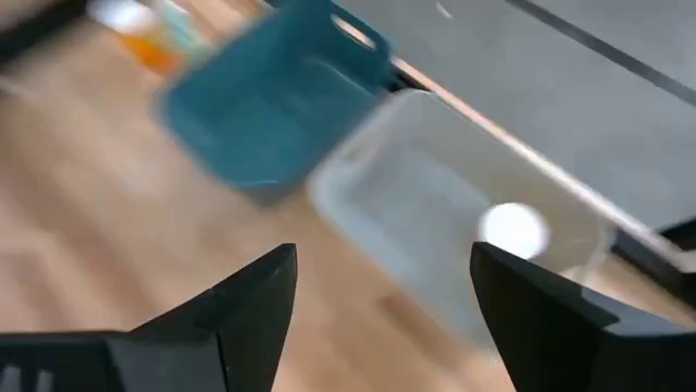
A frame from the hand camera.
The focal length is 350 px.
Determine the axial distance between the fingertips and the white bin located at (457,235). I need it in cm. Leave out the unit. 20.6
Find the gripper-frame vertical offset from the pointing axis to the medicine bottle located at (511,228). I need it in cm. down by 6.5
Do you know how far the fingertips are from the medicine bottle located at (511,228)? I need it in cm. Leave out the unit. 20.1
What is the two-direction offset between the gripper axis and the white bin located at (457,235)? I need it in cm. right by 8.7; down by 9.8
